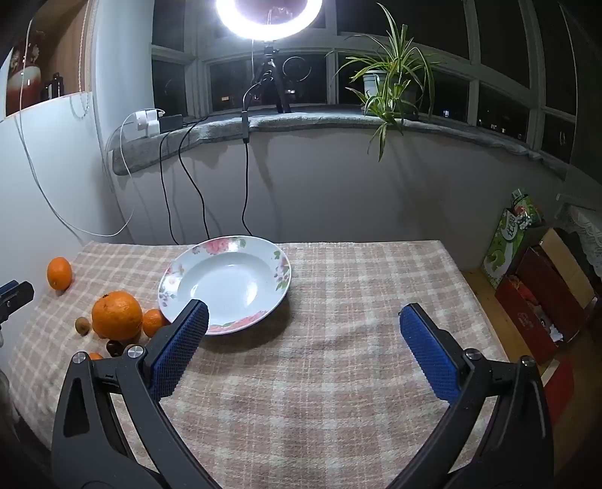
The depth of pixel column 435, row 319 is 23.9 cm.
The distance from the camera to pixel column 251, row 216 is 56.0 cm.
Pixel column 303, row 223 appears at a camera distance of 56.7 cm.
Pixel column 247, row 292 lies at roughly 28.6 cm from the camera.
